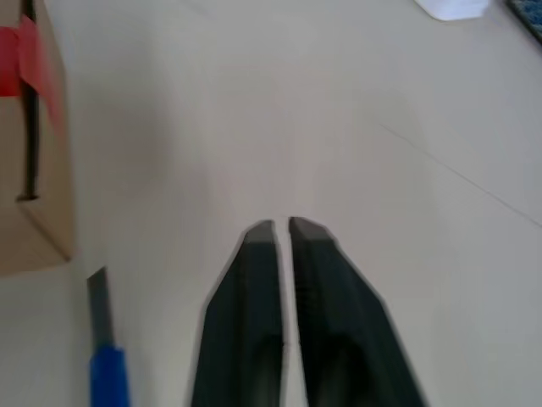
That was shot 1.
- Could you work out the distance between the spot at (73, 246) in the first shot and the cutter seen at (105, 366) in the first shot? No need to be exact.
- approximately 6 cm
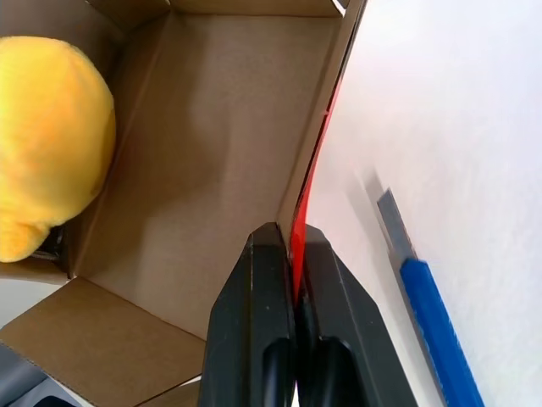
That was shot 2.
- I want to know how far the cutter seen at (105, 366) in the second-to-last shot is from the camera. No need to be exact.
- approximately 13 cm
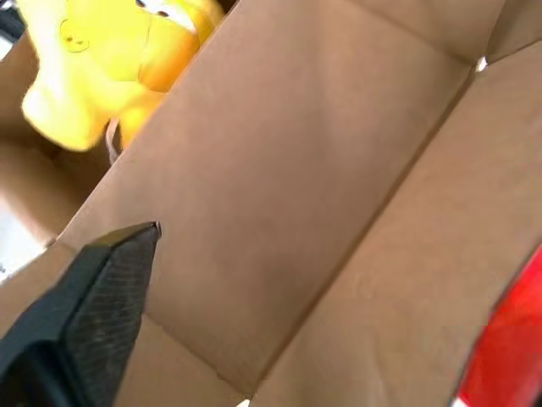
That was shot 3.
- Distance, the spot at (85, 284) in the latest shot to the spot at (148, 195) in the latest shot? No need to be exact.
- approximately 8 cm
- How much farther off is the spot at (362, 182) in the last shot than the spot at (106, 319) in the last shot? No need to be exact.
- approximately 9 cm
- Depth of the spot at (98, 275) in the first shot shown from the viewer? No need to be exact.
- approximately 15 cm
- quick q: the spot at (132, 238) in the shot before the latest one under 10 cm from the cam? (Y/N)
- N
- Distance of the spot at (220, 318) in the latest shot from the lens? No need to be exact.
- approximately 15 cm
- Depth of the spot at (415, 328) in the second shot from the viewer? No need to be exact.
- approximately 17 cm
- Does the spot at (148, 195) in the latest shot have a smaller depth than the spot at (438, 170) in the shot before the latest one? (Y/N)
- Y
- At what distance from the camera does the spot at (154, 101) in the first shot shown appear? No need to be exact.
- approximately 21 cm
